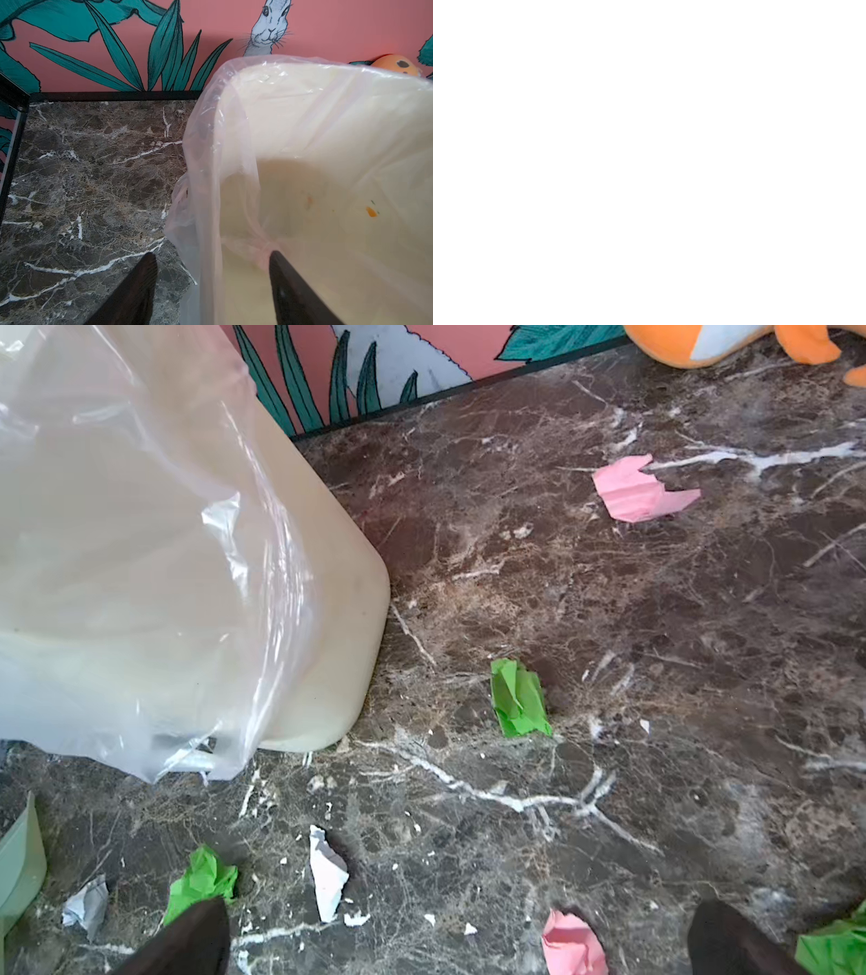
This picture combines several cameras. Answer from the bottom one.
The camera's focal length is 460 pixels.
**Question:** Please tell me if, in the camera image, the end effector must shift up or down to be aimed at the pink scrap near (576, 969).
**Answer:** Down.

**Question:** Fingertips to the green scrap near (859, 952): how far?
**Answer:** 0.233 metres.

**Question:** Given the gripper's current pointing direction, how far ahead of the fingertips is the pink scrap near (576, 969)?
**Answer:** 0.097 metres.

